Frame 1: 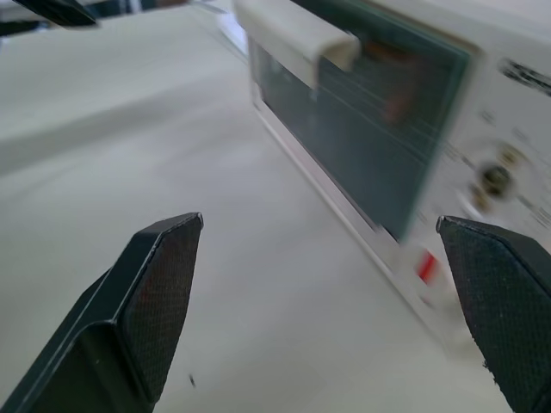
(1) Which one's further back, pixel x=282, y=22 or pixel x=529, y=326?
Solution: Between pixel x=282, y=22 and pixel x=529, y=326, the one lying at greater depth is pixel x=282, y=22.
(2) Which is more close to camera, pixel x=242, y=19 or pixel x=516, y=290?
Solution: When pixel x=242, y=19 and pixel x=516, y=290 are compared by distance to the camera, the closer is pixel x=516, y=290.
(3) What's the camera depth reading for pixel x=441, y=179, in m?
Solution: By my estimate, pixel x=441, y=179 is 0.174 m from the camera.
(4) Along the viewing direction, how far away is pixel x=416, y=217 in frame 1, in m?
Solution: Pixel x=416, y=217 in frame 1 has a depth from the camera of 0.201 m.
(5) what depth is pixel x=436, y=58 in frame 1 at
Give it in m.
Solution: The distance from the camera to pixel x=436, y=58 in frame 1 is 0.154 m.
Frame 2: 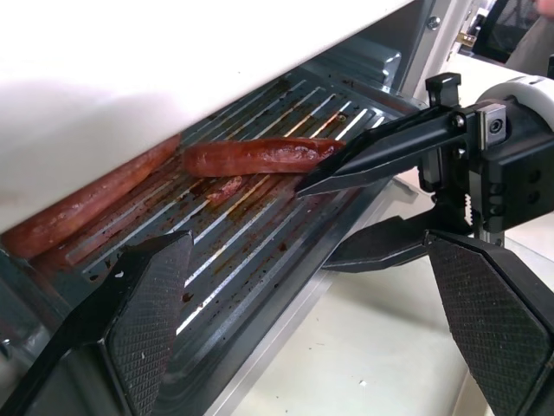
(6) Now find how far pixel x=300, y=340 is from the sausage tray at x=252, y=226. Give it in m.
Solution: Measured point to point, the sausage tray at x=252, y=226 and pixel x=300, y=340 are 0.080 m apart.
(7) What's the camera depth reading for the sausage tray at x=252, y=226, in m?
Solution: The camera is separated from the sausage tray at x=252, y=226 by 0.184 m.
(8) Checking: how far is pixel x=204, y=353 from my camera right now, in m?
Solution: In this image, the depth of pixel x=204, y=353 is roughly 0.140 m.
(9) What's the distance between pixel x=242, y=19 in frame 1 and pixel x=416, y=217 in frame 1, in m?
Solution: Pixel x=416, y=217 in frame 1 lies at a distance from pixel x=242, y=19 in frame 1 of about 0.180 m.
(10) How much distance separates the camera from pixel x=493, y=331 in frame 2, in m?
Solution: The distance between the lens and pixel x=493, y=331 in frame 2 is 0.070 m.
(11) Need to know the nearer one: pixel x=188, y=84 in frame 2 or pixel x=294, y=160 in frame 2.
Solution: In the depth comparison of pixel x=188, y=84 in frame 2 and pixel x=294, y=160 in frame 2, the closer one is pixel x=188, y=84 in frame 2.
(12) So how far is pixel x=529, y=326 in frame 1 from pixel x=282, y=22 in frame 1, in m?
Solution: The distance from pixel x=529, y=326 in frame 1 to pixel x=282, y=22 in frame 1 is 0.198 m.
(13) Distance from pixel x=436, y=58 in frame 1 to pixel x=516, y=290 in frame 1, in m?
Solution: Pixel x=436, y=58 in frame 1 lies at a distance from pixel x=516, y=290 in frame 1 of about 0.123 m.
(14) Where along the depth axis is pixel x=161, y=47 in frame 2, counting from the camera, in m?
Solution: The distance between the camera and pixel x=161, y=47 in frame 2 comes out to 0.063 m.
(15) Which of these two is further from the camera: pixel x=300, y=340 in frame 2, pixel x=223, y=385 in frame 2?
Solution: Out of pixel x=300, y=340 in frame 2 and pixel x=223, y=385 in frame 2, the one further from the camera is pixel x=300, y=340 in frame 2.
